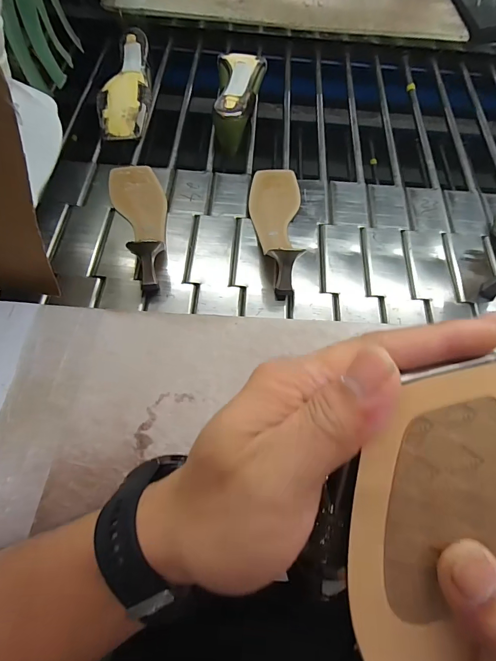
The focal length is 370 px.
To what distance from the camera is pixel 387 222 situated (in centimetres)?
57.6

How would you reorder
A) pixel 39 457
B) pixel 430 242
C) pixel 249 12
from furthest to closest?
pixel 249 12
pixel 430 242
pixel 39 457

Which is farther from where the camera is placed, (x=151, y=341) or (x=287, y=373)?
(x=151, y=341)

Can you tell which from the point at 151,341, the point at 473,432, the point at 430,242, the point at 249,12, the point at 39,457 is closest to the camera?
the point at 473,432

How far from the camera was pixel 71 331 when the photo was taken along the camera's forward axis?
0.400 meters

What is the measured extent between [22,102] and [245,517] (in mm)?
455

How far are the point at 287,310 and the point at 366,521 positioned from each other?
370 mm

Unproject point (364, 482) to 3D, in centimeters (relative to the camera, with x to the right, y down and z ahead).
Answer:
(4.4, 5.7, 13.8)

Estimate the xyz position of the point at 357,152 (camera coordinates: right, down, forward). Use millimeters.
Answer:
(195, -316, 652)

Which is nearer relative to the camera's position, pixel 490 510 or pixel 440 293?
pixel 490 510

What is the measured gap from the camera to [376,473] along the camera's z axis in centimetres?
13.8

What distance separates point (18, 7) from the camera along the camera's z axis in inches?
19.42

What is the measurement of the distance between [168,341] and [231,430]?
0.928ft

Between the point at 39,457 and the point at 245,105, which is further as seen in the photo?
the point at 245,105

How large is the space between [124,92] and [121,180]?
16.5 centimetres

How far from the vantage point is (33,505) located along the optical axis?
32.4 cm

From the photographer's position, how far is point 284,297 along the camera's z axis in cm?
50.0

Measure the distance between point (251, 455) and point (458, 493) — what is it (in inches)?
3.24

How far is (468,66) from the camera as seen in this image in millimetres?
810

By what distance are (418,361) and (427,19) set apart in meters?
0.979

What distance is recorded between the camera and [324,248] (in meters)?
0.545

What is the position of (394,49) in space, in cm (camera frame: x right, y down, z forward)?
(32.0, -61.1, 79.7)

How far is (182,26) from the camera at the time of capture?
784mm
